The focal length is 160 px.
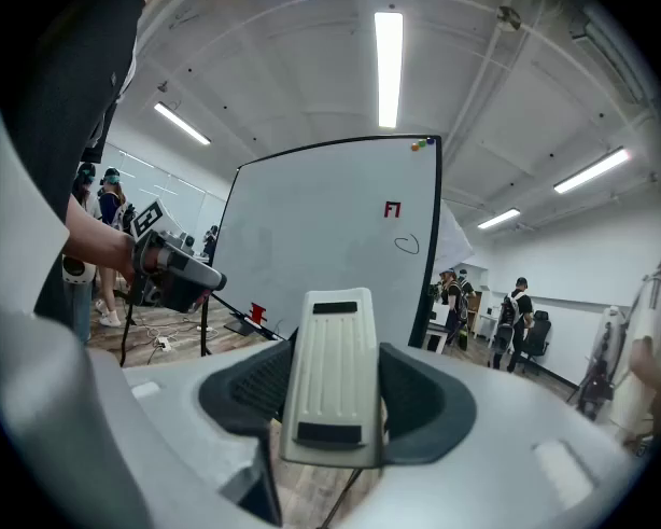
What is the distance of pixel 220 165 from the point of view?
376.8 cm

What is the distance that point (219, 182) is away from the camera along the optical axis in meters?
4.05

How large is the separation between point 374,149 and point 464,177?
335.3 cm

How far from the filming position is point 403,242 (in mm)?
492

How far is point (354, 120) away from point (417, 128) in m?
1.03

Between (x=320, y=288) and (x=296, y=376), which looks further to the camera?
(x=320, y=288)

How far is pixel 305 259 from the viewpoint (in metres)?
0.65

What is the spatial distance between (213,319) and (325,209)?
302.1 cm

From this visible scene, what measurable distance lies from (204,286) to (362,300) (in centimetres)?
21.0

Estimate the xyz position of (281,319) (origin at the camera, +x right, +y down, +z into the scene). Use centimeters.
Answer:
(-21.2, 23.8, 67.1)

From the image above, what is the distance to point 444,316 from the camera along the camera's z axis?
80.35 inches

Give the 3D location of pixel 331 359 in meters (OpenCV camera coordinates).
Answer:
(0.000, 0.054, 0.086)

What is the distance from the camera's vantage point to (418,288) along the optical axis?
0.46 m

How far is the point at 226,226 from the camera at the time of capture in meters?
0.95

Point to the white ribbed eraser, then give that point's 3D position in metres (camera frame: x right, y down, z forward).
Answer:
[335,371], at (0.002, 0.059, 0.081)

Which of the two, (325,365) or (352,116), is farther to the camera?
(352,116)

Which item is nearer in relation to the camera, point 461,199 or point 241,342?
point 241,342

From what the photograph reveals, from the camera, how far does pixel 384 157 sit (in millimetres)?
548
